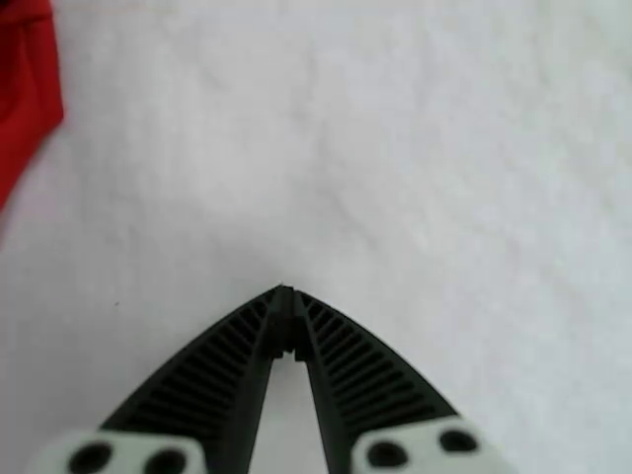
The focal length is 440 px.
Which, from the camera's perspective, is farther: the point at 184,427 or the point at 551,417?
the point at 551,417

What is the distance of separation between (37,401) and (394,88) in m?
0.14

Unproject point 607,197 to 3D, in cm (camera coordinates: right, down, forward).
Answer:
(7.4, -1.0, 11.4)

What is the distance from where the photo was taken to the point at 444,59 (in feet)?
0.38

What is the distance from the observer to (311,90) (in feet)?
0.39

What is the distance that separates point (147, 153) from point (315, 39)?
0.183ft

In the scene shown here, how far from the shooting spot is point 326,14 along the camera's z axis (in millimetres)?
117

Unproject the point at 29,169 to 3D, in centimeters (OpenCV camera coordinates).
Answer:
(-8.4, -2.0, 13.1)

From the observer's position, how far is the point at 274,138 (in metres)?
0.12

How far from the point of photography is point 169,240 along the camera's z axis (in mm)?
129

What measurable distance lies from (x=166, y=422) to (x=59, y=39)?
0.358 feet

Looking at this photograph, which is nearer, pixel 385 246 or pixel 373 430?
pixel 373 430

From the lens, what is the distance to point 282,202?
0.12 metres

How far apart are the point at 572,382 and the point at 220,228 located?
4.12 inches

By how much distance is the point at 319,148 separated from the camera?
12.1cm

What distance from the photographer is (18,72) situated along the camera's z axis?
0.12 m

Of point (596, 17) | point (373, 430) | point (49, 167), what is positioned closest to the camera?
point (373, 430)

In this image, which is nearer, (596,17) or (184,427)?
(184,427)

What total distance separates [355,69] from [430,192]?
38 millimetres

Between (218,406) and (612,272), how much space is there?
4.05 inches

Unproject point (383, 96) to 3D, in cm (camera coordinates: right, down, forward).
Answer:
(1.8, -3.7, 11.7)

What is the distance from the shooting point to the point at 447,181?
0.12m

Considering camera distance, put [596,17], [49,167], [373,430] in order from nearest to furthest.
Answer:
[373,430] → [596,17] → [49,167]
